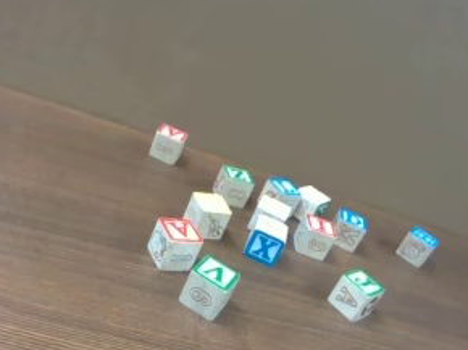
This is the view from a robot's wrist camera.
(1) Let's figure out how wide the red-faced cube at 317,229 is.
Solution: 3.8 cm
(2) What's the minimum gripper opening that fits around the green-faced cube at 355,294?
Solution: 3.6 cm
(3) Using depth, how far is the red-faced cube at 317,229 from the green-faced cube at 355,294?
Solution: 8.1 cm
